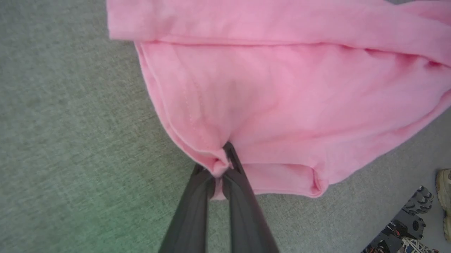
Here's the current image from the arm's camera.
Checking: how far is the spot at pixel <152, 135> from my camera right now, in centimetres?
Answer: 9.9
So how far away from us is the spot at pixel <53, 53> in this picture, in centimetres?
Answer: 9.8
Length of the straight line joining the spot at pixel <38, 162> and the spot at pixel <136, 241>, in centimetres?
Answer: 7.0
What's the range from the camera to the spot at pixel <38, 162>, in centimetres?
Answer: 9.0
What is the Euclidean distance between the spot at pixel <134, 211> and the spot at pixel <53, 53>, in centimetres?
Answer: 10.6
